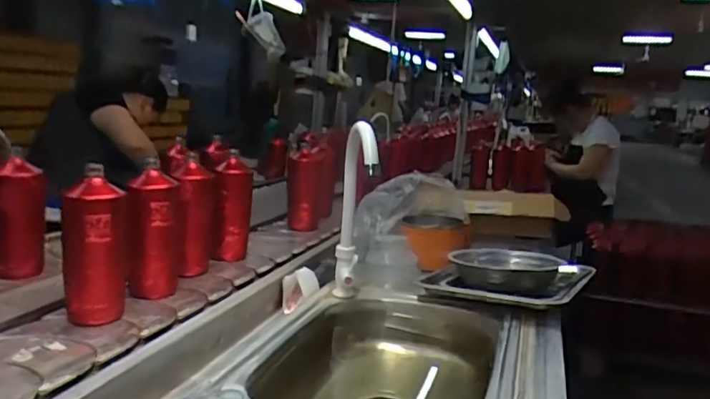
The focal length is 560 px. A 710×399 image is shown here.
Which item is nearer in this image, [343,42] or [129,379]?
[129,379]

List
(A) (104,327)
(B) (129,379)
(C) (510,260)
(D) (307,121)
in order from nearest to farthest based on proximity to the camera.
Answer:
1. (B) (129,379)
2. (A) (104,327)
3. (C) (510,260)
4. (D) (307,121)

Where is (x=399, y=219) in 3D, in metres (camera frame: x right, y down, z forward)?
(0.095, 0.044, 1.192)

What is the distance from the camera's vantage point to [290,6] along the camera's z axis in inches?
67.82

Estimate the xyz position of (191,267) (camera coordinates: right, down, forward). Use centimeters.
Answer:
(-28.5, 11.9, 96.8)

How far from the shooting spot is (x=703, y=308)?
204.5cm

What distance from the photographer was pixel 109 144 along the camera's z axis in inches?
72.96

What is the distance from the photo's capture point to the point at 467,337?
878 mm

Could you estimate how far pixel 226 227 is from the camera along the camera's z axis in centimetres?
104.3

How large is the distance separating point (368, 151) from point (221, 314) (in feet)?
1.042

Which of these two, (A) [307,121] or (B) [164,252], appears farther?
(A) [307,121]

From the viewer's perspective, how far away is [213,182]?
0.966 metres

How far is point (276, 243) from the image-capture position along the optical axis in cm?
122.3

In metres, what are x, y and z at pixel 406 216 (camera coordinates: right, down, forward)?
(0.112, 0.037, 1.216)

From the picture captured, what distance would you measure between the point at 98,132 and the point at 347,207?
50.06 inches

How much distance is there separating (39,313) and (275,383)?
1.293 feet

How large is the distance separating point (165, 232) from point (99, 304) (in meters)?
0.164

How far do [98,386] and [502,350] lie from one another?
521 millimetres

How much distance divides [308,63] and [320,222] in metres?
0.762

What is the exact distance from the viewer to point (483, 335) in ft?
2.828

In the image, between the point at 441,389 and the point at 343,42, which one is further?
the point at 343,42

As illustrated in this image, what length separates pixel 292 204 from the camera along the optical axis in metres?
1.316

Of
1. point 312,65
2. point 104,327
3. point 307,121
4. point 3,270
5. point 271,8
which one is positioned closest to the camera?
point 104,327
